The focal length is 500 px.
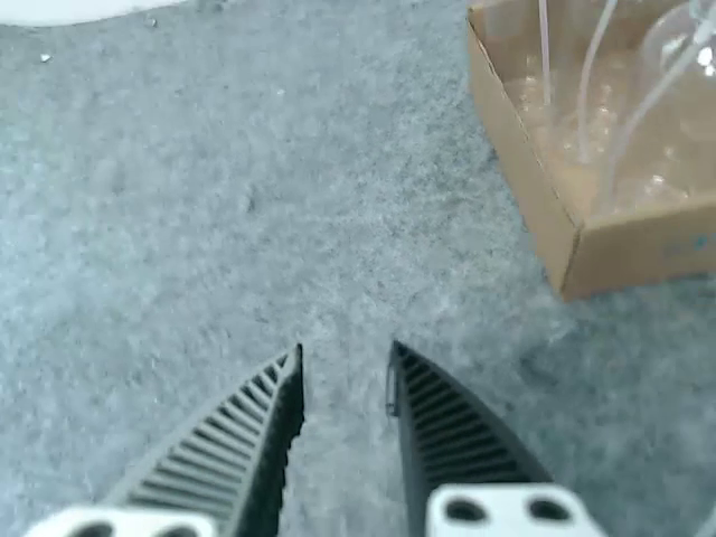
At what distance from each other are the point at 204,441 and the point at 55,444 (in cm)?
18.0

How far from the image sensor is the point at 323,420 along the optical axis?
20.2 cm

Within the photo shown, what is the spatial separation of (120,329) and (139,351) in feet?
0.059

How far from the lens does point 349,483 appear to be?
189 millimetres

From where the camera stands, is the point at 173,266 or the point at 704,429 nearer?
the point at 704,429

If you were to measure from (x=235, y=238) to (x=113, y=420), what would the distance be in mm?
100

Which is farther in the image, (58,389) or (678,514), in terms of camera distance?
(58,389)

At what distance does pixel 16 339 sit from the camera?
26.0 centimetres

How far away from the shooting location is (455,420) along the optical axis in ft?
0.322

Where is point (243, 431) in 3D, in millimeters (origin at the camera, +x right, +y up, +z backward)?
(-21, -29, -93)

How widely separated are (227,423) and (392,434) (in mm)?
111

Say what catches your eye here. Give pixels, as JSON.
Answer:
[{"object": "boxed bottles", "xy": [671, 45]}]

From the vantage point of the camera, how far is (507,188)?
236 millimetres

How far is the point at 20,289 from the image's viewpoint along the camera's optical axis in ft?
0.902

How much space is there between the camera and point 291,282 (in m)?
0.238

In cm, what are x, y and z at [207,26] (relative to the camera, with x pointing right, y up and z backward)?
(-10.5, 17.6, -35.9)

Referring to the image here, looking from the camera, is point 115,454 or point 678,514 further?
point 115,454

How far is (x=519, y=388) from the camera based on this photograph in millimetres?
191
